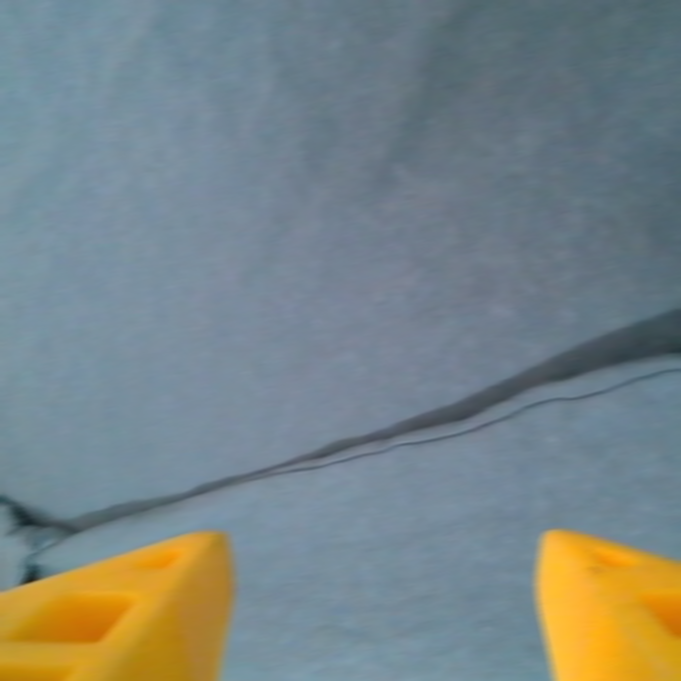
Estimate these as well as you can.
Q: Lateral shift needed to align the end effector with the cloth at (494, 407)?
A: Right by 3.3cm.
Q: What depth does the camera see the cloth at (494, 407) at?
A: 17.1cm.
